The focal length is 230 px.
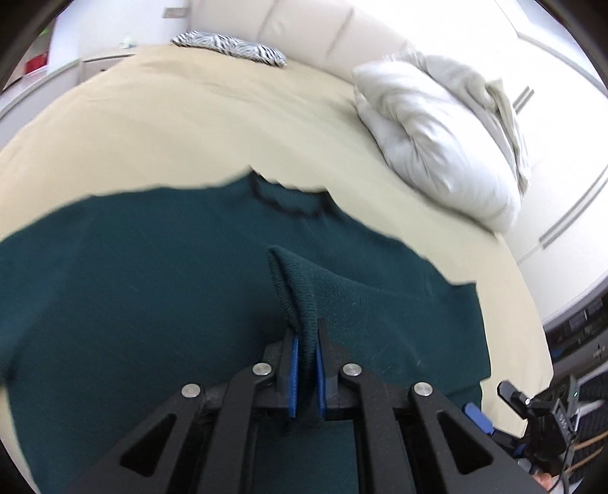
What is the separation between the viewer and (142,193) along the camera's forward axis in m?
0.162

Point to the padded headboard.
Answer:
[342, 30]

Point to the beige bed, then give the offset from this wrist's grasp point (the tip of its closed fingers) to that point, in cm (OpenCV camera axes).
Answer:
[171,125], offset (-18.6, -22.7, 11.5)

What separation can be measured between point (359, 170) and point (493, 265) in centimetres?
48.4

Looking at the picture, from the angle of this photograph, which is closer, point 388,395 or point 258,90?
point 388,395

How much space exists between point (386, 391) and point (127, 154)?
0.309 m

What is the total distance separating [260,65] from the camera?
71.3 centimetres

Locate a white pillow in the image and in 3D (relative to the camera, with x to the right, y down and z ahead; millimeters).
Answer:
[436, 133], at (276, -271, 372)

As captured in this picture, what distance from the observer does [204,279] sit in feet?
0.500

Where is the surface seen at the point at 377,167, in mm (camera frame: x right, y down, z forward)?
(163, -213, 466)

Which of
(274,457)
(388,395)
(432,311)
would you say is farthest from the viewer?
(432,311)

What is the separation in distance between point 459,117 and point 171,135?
567 millimetres

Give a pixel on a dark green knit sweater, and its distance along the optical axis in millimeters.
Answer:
(151, 274), 134 millimeters

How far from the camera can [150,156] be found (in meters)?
0.201

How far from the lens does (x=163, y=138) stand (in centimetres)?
22.6

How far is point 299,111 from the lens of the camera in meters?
0.472

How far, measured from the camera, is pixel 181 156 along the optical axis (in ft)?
0.728

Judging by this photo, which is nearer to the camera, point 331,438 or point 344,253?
point 331,438

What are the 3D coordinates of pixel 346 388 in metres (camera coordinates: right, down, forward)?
(0.015, 0.044, 0.073)

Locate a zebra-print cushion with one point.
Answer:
(231,45)

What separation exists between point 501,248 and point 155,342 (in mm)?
1037

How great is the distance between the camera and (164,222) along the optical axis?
0.161 meters
